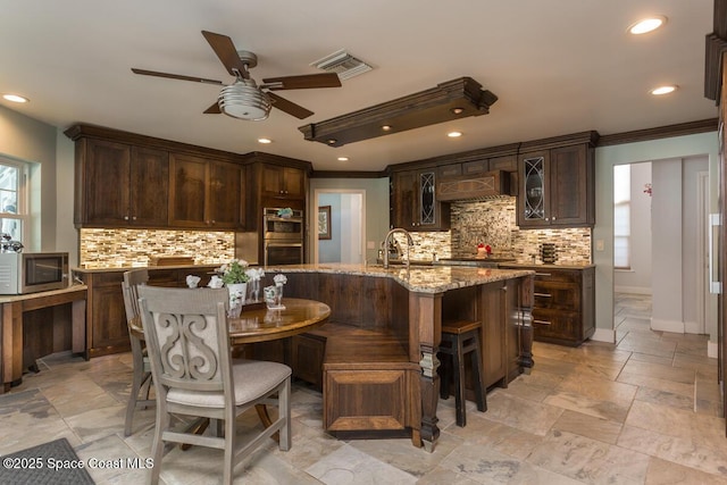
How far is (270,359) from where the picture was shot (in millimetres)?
3209

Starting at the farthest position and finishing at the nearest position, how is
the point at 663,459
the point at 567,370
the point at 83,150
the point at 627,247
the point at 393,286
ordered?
1. the point at 627,247
2. the point at 83,150
3. the point at 567,370
4. the point at 393,286
5. the point at 663,459

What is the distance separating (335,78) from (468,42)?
0.90 m

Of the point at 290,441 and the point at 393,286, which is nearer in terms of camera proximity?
the point at 290,441

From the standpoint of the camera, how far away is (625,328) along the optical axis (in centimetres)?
518

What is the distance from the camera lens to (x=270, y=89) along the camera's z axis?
2.40 meters

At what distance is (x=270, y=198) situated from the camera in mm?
5527

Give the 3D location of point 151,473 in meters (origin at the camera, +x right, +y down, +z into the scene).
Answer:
(-1.00, 1.08, 1.79)

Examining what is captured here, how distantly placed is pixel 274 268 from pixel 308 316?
134 centimetres

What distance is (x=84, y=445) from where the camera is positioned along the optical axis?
87.7 inches

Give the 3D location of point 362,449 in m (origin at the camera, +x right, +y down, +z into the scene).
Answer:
(0.00, 1.19, 2.19)

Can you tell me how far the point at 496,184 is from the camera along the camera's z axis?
194 inches

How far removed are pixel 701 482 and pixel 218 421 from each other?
2.50 metres

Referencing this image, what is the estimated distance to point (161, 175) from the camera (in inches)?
186

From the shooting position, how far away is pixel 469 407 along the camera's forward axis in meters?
2.76

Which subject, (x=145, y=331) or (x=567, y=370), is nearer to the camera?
(x=145, y=331)

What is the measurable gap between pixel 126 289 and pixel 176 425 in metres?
0.95

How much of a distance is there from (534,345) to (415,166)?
313 centimetres

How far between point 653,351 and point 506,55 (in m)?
3.59

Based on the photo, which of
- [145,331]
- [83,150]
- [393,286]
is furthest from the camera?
[83,150]

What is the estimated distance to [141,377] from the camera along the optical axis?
2.36 meters

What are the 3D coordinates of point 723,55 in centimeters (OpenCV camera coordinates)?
(223, -116, 236)
